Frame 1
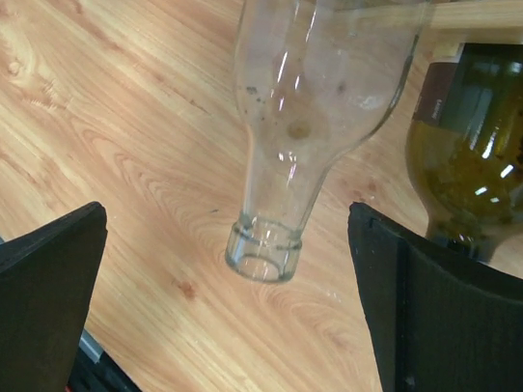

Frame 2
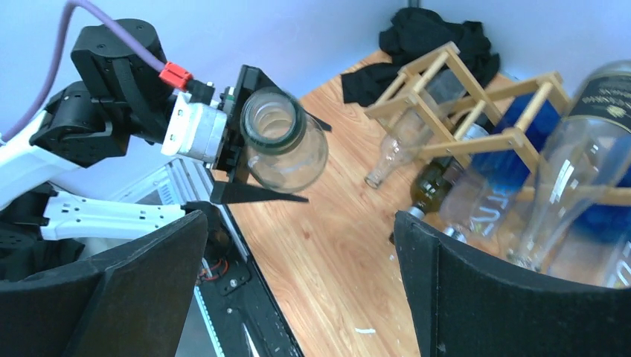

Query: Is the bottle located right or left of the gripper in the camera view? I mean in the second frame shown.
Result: right
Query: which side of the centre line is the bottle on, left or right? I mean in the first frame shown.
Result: right
